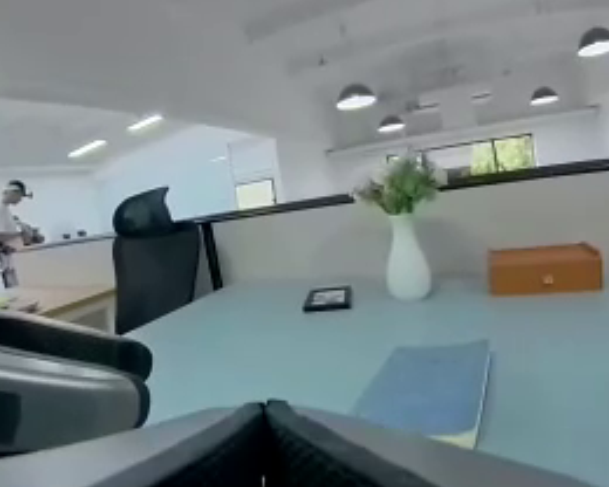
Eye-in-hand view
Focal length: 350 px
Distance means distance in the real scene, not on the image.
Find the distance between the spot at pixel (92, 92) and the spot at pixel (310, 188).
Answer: 3.99 m
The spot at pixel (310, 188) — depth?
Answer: 5.96 m
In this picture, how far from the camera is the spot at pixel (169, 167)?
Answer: 5.59 m
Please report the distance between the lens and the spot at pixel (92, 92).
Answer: 2.41 m
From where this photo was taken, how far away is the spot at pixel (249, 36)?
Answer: 4.00 m
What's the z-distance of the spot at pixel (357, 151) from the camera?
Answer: 6.51 m
